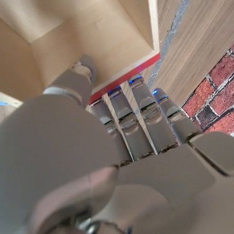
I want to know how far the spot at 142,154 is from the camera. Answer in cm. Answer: 10.3 cm
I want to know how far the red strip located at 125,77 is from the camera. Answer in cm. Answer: 13.3 cm
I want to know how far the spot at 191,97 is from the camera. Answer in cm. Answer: 54.4 cm
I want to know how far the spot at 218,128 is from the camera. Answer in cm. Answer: 47.4 cm
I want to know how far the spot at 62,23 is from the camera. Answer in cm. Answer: 15.9 cm
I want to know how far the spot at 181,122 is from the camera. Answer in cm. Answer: 11.1 cm
